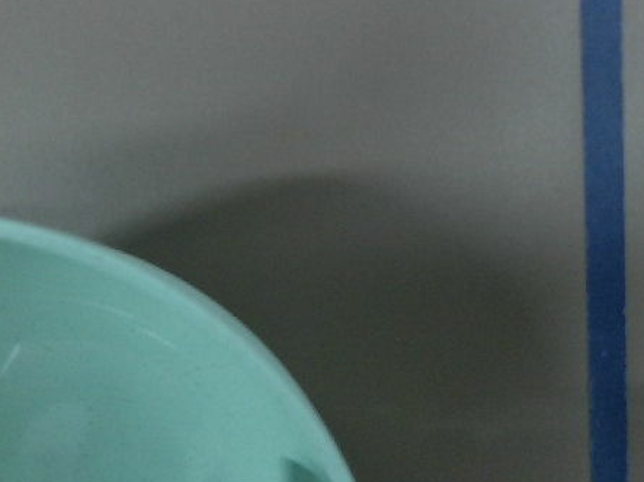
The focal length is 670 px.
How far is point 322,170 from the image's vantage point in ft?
0.56

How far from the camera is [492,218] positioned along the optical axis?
0.560 feet

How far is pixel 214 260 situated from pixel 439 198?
5.9 cm

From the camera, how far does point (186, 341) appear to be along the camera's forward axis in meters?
0.17

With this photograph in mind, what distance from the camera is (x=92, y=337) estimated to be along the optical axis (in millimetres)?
168

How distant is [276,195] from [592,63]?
3.27 inches

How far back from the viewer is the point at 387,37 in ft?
0.55

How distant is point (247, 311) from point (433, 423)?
2.25 inches

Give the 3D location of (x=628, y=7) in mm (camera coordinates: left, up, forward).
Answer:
(-73, 56, 165)

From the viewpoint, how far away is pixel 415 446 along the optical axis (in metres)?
0.18

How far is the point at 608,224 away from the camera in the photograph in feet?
0.56

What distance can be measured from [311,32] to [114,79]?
50 millimetres

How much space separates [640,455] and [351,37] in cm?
13.1

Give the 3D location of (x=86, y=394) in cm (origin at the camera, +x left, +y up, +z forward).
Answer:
(6.1, -4.0, 17.1)

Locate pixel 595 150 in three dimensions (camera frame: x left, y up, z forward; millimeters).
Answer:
(-67, 22, 168)

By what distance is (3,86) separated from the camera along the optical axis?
0.561 ft

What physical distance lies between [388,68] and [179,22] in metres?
0.05

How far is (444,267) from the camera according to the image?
0.17 metres
